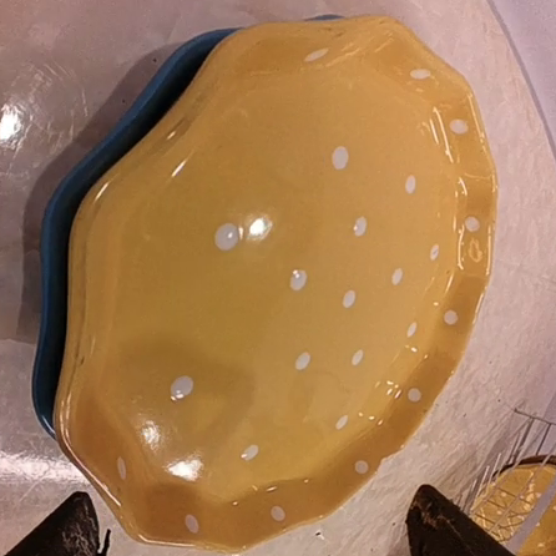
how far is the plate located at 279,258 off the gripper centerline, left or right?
0.3 inches to the right.
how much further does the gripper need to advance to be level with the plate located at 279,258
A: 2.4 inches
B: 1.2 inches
A
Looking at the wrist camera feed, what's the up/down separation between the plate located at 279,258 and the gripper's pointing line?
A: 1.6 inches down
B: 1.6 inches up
B
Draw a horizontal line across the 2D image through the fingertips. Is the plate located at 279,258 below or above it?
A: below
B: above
B
